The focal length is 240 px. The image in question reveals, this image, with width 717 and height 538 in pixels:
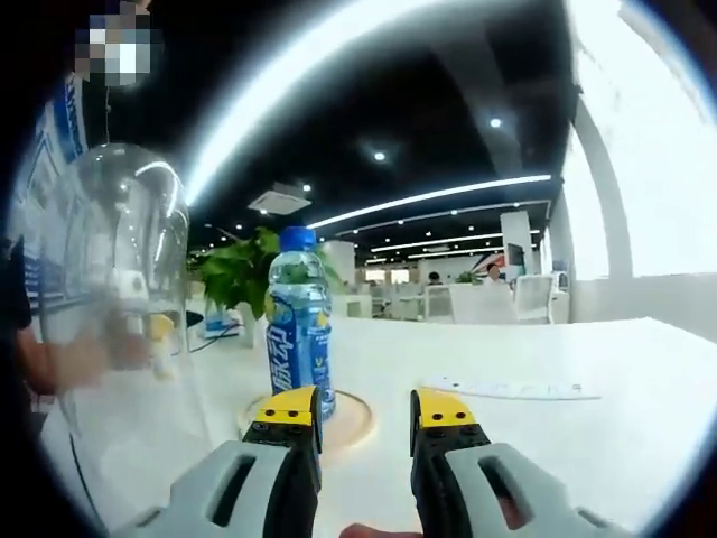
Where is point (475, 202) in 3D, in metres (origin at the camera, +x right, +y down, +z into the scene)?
(2.198, -1.523, 4.341)

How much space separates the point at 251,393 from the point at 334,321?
34.60 inches

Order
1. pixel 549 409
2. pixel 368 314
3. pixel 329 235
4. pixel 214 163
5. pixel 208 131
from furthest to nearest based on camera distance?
pixel 329 235
pixel 368 314
pixel 214 163
pixel 208 131
pixel 549 409

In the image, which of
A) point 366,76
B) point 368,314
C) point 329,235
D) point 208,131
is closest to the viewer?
point 366,76

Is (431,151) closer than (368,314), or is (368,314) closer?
(431,151)

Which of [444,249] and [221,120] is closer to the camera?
[221,120]

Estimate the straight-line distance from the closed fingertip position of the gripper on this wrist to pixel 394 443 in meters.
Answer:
0.132

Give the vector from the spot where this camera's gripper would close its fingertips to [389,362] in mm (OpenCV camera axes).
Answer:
(34, 128, 354)

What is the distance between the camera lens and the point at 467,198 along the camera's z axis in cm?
422.7

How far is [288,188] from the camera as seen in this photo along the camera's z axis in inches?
142.67

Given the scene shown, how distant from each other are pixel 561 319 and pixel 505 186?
2.785 m

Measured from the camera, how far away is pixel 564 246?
127.29 inches

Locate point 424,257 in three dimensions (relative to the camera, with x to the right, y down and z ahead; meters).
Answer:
(1.287, -0.448, 5.359)

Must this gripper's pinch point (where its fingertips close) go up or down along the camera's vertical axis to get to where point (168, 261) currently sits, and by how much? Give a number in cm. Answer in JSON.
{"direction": "up", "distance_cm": 6.6}

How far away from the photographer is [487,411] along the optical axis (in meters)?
0.233

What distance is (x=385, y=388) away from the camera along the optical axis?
344mm

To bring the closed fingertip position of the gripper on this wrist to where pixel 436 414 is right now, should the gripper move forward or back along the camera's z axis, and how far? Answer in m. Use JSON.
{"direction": "back", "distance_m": 0.050}

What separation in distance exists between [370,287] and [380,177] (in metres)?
2.646

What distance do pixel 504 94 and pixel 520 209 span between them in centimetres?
321.2

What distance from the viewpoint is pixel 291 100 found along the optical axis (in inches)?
75.29

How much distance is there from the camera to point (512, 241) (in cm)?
433.4

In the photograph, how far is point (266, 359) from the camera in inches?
19.16

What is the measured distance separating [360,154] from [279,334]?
10.723 ft

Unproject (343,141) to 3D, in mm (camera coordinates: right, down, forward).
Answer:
(-321, -1745, 2705)

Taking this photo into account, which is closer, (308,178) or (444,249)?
(308,178)

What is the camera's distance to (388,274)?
214.07 inches

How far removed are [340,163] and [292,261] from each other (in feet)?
11.107
